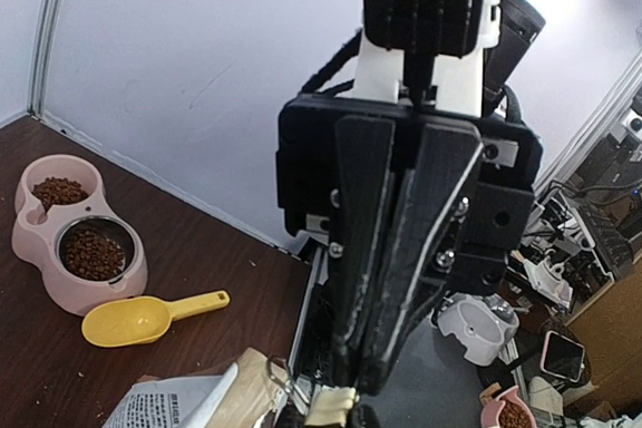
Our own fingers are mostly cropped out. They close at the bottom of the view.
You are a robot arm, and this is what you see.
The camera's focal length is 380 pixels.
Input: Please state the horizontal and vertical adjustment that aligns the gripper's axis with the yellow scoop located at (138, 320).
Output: left by 23.1 cm, then down by 18.7 cm
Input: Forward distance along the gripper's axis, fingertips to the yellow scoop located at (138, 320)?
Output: 26.8 cm
